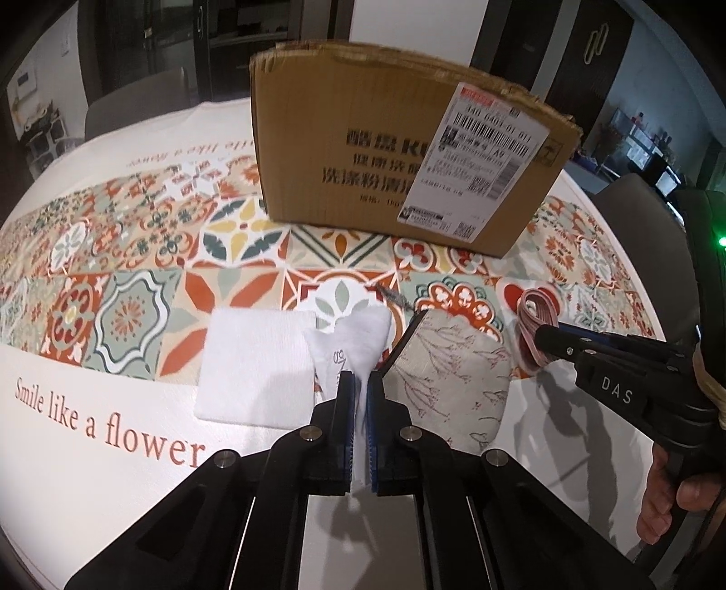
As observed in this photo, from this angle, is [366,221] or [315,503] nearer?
[315,503]

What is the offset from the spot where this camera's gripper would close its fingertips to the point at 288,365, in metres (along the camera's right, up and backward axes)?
(-0.045, -0.001, -0.041)

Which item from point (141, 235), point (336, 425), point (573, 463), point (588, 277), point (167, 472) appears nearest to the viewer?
point (336, 425)

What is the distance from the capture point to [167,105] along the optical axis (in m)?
0.416

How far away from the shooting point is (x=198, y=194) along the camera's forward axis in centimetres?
25.4

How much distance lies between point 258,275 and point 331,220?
0.077 metres

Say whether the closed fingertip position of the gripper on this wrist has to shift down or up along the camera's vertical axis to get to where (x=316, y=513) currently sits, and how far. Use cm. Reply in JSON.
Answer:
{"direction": "down", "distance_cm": 8.3}

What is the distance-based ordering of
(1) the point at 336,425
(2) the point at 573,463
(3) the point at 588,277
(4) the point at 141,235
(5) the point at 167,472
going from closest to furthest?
(1) the point at 336,425 < (5) the point at 167,472 < (2) the point at 573,463 < (4) the point at 141,235 < (3) the point at 588,277

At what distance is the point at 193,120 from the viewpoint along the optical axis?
37.8cm

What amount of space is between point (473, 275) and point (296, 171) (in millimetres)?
172

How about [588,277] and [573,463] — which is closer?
[573,463]

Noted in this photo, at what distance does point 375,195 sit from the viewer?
20.3 cm

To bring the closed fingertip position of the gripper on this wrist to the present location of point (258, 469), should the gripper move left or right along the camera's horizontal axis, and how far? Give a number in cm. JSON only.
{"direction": "left", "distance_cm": 2.7}

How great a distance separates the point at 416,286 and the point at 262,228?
0.144 meters

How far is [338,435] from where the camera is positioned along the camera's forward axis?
2.95 inches

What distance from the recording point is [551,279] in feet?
0.819

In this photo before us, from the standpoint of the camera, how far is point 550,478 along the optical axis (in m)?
0.145

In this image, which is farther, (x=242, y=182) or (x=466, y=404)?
(x=242, y=182)

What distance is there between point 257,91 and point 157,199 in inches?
8.18

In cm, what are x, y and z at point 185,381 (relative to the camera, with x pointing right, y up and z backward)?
(-11.7, -4.9, -15.7)

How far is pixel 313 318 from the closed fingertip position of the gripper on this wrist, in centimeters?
7.4

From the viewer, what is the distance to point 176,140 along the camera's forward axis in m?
0.331

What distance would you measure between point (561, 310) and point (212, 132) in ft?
1.780

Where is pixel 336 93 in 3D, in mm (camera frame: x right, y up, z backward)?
(-15, 132, -134)

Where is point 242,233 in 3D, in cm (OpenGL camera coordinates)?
(-10.5, 6.7, -22.8)

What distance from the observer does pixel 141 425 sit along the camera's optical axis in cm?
13.4

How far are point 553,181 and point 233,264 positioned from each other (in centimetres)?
26.6
